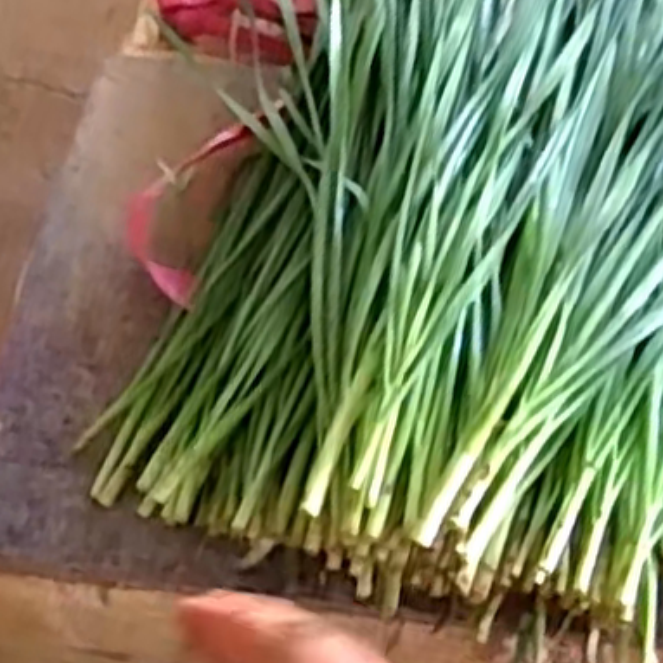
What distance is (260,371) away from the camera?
0.440 metres

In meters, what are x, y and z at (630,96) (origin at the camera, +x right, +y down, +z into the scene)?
(0.139, -0.108, 0.512)

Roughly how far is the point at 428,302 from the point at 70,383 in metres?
0.177

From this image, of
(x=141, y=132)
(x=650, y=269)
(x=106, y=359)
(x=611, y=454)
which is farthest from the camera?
(x=141, y=132)

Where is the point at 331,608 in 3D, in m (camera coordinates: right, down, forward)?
(0.000, 0.111, 0.428)

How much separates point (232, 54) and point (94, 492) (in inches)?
10.08

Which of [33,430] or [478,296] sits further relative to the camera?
[33,430]

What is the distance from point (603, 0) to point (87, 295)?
0.291m

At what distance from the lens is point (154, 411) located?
47.4 centimetres

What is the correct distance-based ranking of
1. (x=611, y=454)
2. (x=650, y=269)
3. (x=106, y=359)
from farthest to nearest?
(x=106, y=359), (x=650, y=269), (x=611, y=454)

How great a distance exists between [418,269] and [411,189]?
4.5 centimetres

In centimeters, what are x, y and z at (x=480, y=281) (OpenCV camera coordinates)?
(5.7, -1.9, 42.0)

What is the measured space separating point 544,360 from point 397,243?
73 millimetres

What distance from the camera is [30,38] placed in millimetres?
1069

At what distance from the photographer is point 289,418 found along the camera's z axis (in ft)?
1.408

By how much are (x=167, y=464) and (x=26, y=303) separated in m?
0.134

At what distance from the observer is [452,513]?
36.5 centimetres

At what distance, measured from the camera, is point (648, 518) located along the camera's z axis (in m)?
0.391

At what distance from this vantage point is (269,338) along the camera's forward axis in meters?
0.448

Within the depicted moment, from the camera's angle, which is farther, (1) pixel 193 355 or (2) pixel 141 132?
(2) pixel 141 132

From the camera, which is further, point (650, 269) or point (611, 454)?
point (650, 269)

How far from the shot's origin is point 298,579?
1.434 feet

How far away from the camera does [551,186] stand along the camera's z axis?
46.6 centimetres
